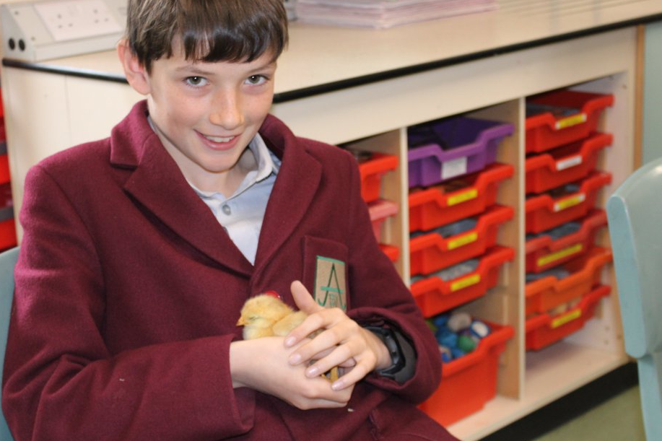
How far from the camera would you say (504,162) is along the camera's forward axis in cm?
223

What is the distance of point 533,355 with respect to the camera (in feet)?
8.53

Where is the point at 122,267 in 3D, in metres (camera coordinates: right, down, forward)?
(-0.24, 0.05, 1.13)

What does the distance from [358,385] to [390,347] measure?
2.4 inches

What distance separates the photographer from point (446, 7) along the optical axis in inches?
96.0

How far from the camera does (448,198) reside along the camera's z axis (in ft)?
6.80

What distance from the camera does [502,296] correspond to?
7.53 feet

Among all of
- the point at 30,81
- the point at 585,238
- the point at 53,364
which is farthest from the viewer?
the point at 585,238

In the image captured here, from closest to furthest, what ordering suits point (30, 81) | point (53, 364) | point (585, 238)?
point (53, 364) < point (30, 81) < point (585, 238)

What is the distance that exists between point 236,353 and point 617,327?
1699mm

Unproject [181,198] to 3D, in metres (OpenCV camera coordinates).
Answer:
(-0.17, -0.03, 1.16)

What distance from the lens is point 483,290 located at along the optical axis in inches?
87.9

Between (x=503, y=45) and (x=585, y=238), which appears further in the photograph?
(x=585, y=238)

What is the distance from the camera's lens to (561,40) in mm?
2123

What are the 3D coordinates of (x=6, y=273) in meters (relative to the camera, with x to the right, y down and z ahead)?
(-0.36, 0.06, 1.09)

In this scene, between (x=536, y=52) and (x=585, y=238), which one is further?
(x=585, y=238)

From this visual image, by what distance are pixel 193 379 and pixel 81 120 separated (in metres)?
0.90

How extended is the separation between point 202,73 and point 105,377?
0.35 m

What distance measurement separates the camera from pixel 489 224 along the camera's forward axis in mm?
2171

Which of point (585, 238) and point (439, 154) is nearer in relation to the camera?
point (439, 154)

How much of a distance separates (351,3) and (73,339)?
4.88 feet

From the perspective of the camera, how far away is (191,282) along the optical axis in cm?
115

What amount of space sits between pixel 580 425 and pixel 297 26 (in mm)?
1168
